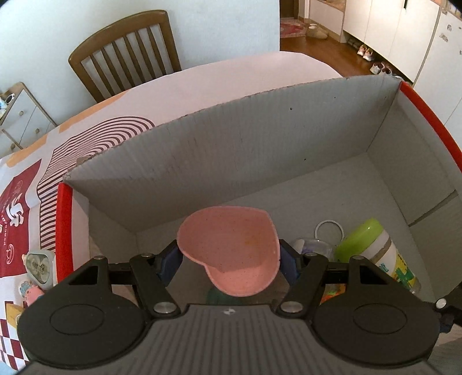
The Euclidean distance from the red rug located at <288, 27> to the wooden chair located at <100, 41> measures 2.118 m.
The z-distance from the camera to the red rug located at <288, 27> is 1.838 m.
